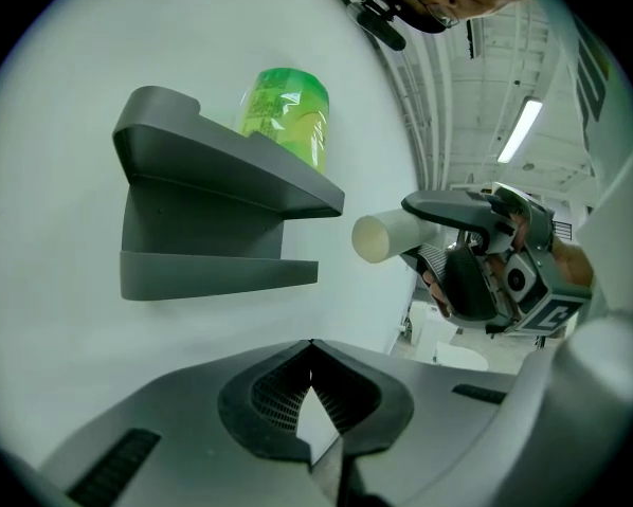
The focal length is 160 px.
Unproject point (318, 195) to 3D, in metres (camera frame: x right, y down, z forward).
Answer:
(0.001, -0.044, 0.117)

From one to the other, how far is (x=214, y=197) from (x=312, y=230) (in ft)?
0.51

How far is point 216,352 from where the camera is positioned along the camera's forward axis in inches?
5.59

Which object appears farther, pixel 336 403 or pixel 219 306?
pixel 219 306

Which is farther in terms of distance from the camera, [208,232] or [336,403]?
[208,232]

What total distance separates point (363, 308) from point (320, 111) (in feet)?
1.62

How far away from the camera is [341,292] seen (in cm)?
35.2

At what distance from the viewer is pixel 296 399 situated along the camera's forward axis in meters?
0.08

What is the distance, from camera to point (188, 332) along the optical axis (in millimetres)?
121

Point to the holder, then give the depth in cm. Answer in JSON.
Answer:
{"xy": [202, 200], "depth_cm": 12.7}

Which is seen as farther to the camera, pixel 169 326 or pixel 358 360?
pixel 169 326

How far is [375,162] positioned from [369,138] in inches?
3.10

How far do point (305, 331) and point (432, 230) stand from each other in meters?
0.24

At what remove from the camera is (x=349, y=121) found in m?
0.33

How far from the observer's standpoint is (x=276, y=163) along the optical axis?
0.274ft

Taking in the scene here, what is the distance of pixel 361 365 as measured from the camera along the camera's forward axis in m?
0.07

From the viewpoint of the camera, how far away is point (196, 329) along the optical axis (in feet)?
0.42

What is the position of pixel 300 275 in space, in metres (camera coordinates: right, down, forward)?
(-0.014, 0.018, 0.131)
